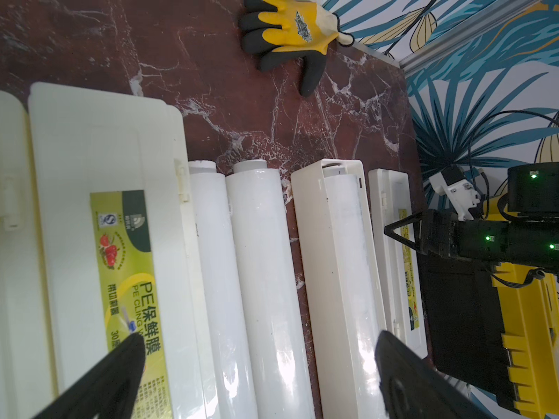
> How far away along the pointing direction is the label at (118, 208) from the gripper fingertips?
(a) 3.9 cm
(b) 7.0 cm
(b) 7.0 cm
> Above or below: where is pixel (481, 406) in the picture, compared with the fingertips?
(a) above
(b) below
(b) below
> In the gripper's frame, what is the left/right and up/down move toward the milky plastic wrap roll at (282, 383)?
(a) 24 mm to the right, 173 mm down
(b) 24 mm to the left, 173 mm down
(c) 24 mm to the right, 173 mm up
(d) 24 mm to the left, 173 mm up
(a) 24 mm to the right, 173 mm down
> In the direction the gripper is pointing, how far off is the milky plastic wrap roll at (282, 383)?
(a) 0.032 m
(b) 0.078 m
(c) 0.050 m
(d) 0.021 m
(b) 0.078 m
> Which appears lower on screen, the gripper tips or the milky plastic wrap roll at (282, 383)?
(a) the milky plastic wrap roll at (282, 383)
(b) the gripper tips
(a) the milky plastic wrap roll at (282, 383)
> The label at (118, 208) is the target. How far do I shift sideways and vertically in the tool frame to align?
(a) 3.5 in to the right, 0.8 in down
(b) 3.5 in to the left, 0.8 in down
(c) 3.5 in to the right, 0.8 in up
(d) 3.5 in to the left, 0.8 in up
(d) 3.5 in to the left, 0.8 in up
